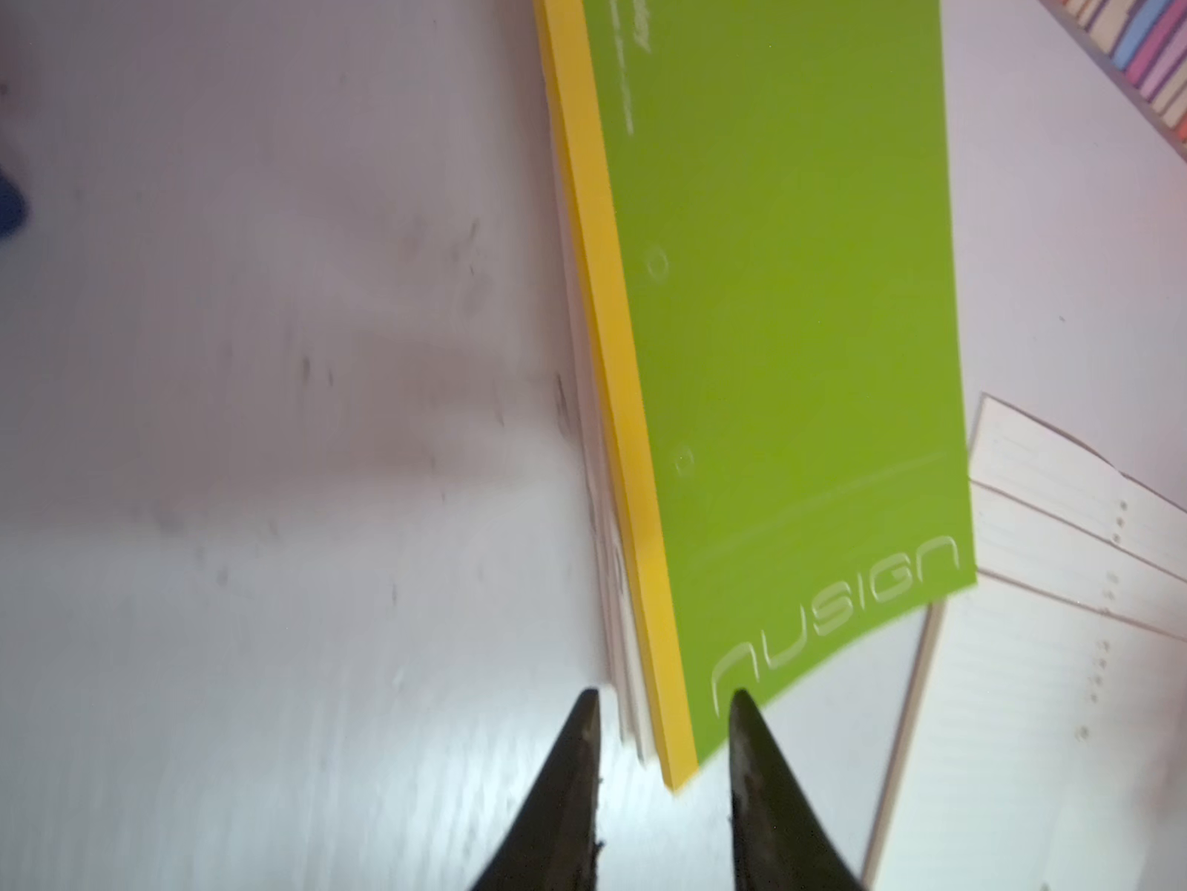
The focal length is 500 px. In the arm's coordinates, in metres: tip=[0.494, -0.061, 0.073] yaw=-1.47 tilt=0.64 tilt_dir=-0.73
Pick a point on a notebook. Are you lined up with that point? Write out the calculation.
Notebook: pixel (750, 131)
Where the gripper would land, going straight down: (569, 614)
Offset right in the image ~ 0.047 m
Offset up in the image ~ 0.127 m
Image right, in the arm's axes = (cos(yaw), sin(yaw)) = (cos(-1.47), sin(-1.47)) = (0.101, -0.995)
Image up, in the arm's axes = (-sin(yaw), cos(yaw)) = (0.995, 0.101)
Move = offset right * image right + offset up * image up = 0.047 * (0.101, -0.995) + 0.127 * (0.995, 0.101) = (0.131, -0.034) m
Target = tip + move = (0.494, -0.061) + (0.131, -0.034) = (0.625, -0.095) m
Length of the move = sqrt(0.131**2 + (-0.034)**2) = 0.135 m
Lined up (within 0.02 m)? 0.135 >= 0.02, so no
